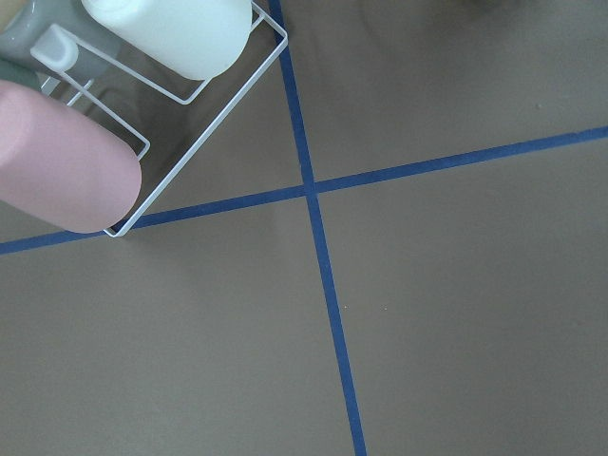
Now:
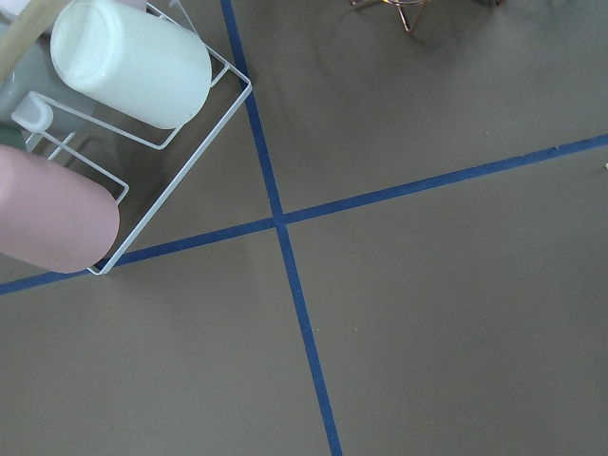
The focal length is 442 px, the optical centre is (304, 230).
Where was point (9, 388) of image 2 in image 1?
[18, 350]
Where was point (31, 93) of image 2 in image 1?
[54, 26]
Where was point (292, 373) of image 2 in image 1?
[315, 351]
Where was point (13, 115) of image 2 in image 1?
[33, 50]
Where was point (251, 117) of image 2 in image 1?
[285, 74]
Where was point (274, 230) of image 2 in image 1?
[303, 199]
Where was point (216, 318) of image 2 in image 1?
[237, 289]
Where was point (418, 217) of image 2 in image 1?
[459, 192]
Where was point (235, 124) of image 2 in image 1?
[267, 82]
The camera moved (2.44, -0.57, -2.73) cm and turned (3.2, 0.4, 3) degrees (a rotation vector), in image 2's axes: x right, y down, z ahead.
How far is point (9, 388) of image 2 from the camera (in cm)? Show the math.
In image 1: (18, 350)
Lens distortion: small
Without the rotation = (18, 350) rotated by (-3.2, -0.4, -3) degrees = (16, 393)
Disparity in x = 16 - 9 = 7 px, too small to triangulate
Depth by eye ~ 41.6 cm
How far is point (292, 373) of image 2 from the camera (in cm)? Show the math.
In image 1: (315, 351)
Lens distortion: small
Without the rotation = (315, 351) rotated by (-3.2, -0.4, -3) degrees = (319, 377)
Disparity in x = 319 - 292 = 27 px
Pixels from centre = 319 - 304 = 15 px
Depth = (focal length * move right - pixels from centre * move ahead) / disparity = (442 * 2.44 - 15 * (-2.73)) / 27 = (1078.48 - (-40.95)) / 27 = 1119.43 / 27 = 41.5 cm
